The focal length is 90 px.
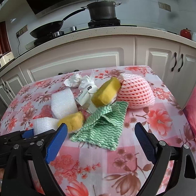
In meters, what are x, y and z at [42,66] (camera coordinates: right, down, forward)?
(-0.336, -0.193, 0.473)

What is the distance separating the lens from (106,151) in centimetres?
16.6

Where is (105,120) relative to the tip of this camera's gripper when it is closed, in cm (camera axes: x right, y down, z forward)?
(1.0, 1.0, 7.1)

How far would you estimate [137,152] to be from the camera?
15.1 cm

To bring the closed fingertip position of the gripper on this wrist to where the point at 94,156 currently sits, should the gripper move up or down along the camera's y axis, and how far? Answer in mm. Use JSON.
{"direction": "down", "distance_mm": 79}

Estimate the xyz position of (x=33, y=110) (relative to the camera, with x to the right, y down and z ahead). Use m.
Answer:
(-0.251, 0.047, 0.295)

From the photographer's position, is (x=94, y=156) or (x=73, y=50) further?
(x=73, y=50)

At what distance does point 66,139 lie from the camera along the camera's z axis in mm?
198

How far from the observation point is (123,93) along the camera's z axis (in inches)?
7.37

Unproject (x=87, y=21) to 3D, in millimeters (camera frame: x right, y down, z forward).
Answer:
(-116, -779, 711)

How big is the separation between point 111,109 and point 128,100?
0.046 m

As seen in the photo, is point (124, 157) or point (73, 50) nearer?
point (124, 157)

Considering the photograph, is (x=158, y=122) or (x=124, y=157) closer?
(x=124, y=157)

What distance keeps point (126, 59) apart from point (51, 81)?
0.401 metres

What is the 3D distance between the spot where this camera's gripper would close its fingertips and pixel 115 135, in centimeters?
7.6

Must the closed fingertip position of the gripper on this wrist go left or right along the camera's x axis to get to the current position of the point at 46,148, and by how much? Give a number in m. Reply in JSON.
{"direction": "left", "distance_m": 0.052}

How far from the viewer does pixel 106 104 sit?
0.181 m

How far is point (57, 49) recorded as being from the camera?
1.327ft

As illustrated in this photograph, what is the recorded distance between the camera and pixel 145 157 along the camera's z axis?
0.138 m

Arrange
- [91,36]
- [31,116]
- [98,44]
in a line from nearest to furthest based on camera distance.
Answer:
[31,116]
[91,36]
[98,44]

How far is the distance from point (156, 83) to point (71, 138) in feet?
1.109

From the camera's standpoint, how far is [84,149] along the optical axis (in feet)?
0.577

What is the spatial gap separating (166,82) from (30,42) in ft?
3.850

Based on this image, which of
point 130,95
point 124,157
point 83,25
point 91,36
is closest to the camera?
point 124,157

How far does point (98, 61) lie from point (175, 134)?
0.449 meters

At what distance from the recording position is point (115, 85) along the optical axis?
0.189 meters

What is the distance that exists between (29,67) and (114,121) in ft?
2.040
